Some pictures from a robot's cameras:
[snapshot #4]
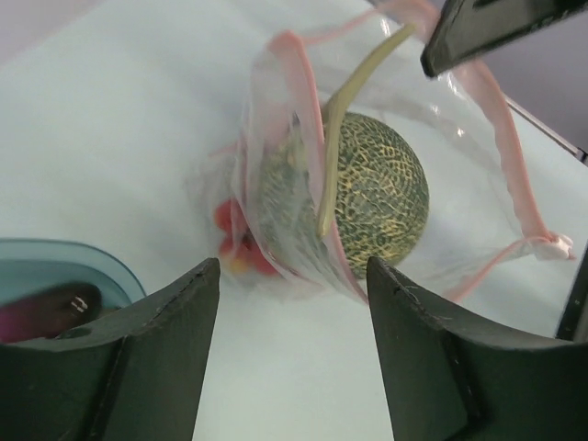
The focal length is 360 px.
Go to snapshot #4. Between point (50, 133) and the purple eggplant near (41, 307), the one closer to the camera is the purple eggplant near (41, 307).
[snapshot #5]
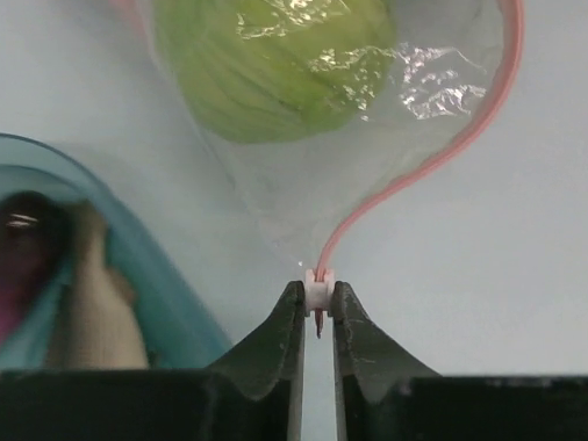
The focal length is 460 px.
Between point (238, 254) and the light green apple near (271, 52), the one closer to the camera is the light green apple near (271, 52).
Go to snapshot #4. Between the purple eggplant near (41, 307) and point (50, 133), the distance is 19.3 cm.
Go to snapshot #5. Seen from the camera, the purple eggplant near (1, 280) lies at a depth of 24.9 cm.
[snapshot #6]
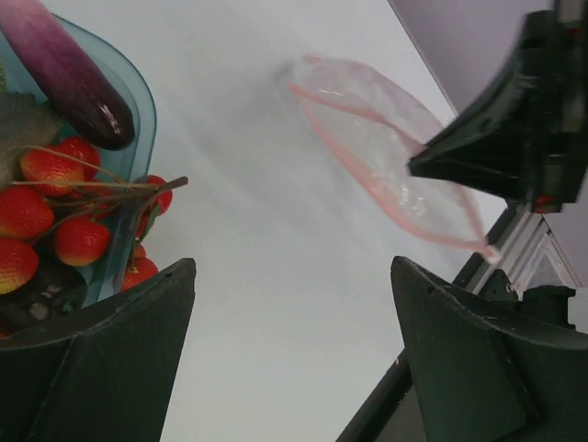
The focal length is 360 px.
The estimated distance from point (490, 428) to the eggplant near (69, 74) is 32.2 cm.
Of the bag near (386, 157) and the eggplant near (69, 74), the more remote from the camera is the bag.
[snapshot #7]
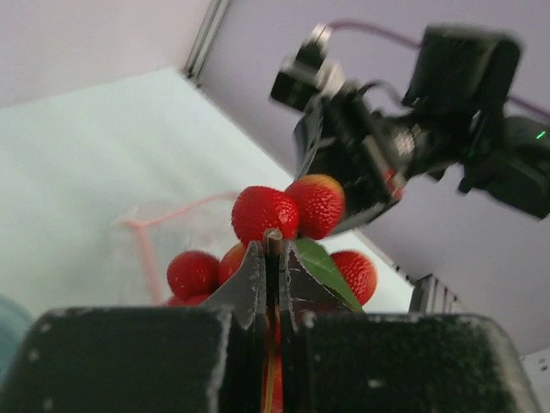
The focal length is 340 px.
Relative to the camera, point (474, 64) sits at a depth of 23.8 cm.
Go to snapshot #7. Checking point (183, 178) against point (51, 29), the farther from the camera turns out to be point (183, 178).
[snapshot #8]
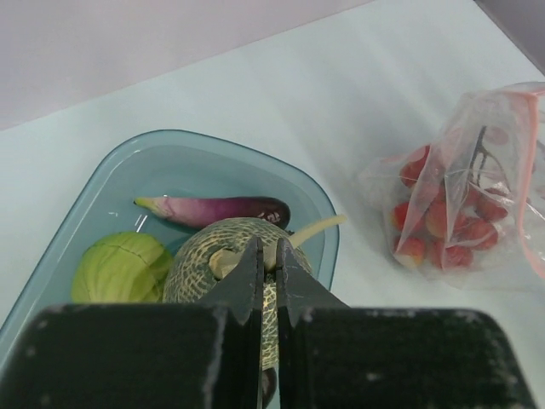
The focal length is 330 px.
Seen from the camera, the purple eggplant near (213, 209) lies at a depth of 35.7 cm.
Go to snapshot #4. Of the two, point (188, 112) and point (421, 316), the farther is point (188, 112).
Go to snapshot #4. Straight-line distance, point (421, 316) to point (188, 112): 39.2 cm.
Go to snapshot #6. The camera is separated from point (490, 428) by 7.7 cm.
